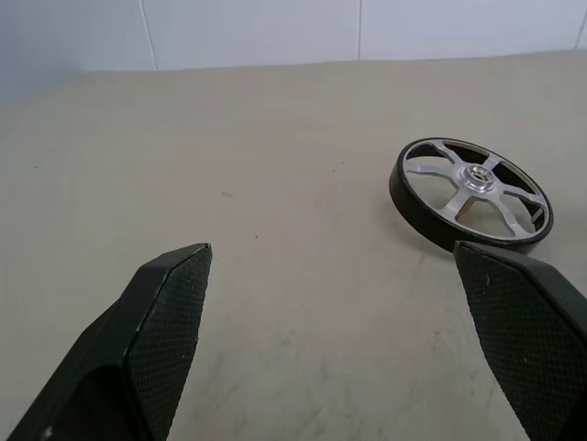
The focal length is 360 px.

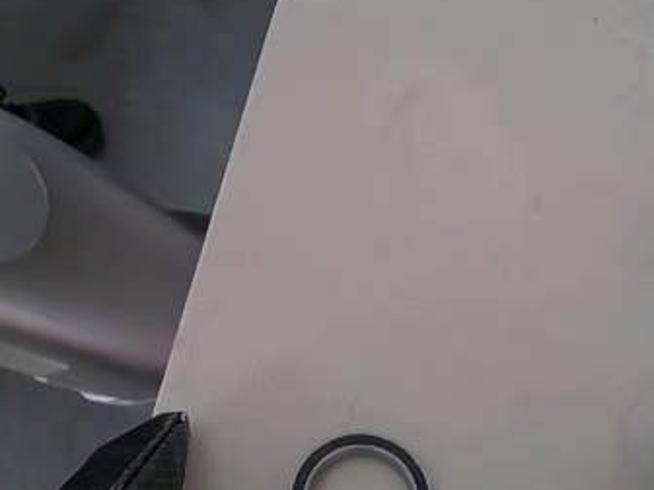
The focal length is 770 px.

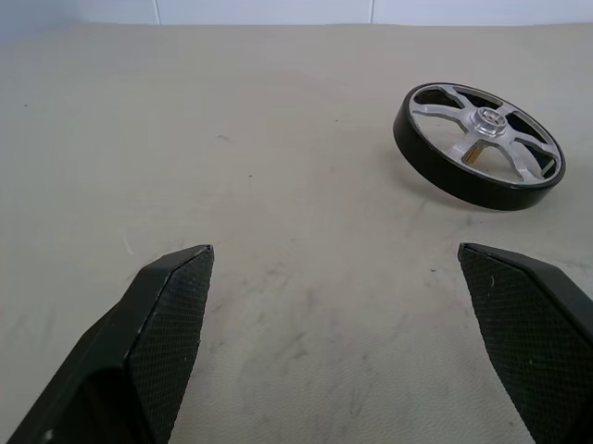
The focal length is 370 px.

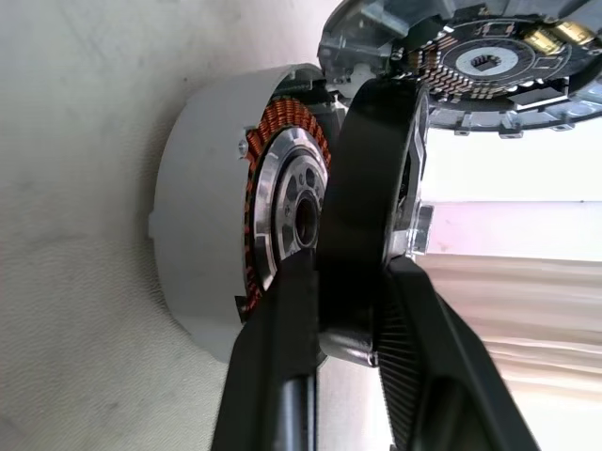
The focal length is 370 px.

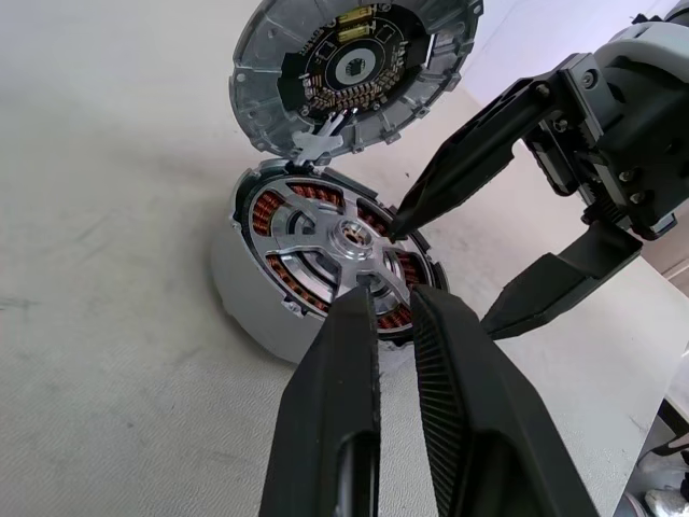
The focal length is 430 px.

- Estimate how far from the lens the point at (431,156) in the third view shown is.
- 0.174 meters
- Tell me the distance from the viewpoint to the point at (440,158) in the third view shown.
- 0.171 meters
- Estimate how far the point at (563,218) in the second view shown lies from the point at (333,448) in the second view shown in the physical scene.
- 0.056 meters
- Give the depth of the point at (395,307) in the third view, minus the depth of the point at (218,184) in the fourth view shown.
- 0.041 meters
